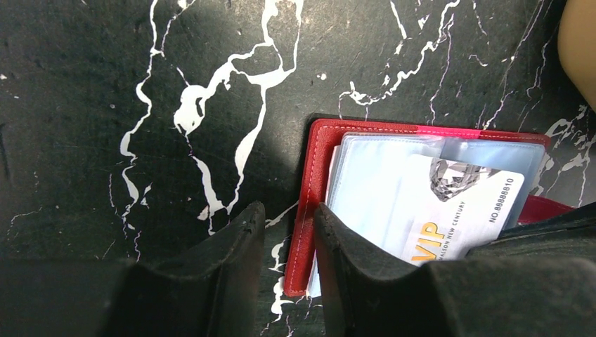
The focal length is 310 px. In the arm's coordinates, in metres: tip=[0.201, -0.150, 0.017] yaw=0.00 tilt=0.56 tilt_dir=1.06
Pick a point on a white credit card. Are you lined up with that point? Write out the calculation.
White credit card: pixel (464, 203)
Going straight down, the gripper lands at: (285, 203)
Error right in the picture: about 0.086 m
Error up in the picture: about 0.000 m
Picture right, in the arm's axes = (cos(yaw), sin(yaw)) = (cos(0.00), sin(0.00)) = (1.000, 0.000)
Picture up, in the arm's axes = (-sin(yaw), cos(yaw)) = (0.000, 1.000)
Move = error right * picture right + error up * picture up = 0.086 * (1.000, 0.000) + 0.000 * (0.000, 1.000) = (0.086, 0.000) m
Goal = tip + move = (0.201, -0.150) + (0.086, 0.000) = (0.287, -0.150) m
Distance to move = sqrt(0.086^2 + 0.000^2) = 0.086 m
Lined up (within 0.02 m)? 0.086 >= 0.02, so no
